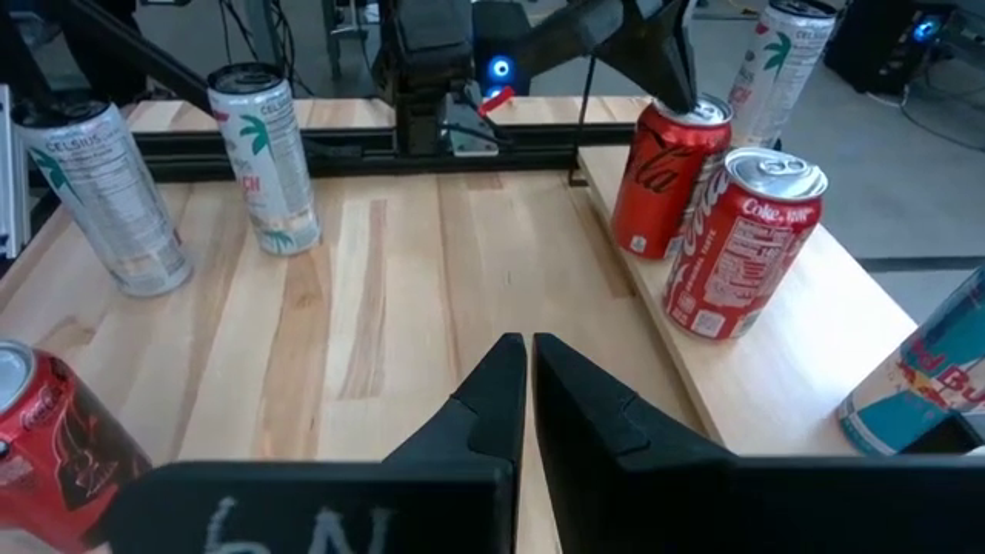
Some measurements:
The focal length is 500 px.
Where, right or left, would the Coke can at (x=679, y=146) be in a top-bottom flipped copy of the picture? right
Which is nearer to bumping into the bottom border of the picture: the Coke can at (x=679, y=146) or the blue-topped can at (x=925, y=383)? the blue-topped can
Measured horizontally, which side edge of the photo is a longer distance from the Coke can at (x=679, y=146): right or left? left
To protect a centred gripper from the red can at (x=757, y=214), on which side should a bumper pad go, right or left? right
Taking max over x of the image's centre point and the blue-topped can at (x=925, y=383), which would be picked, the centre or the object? the object
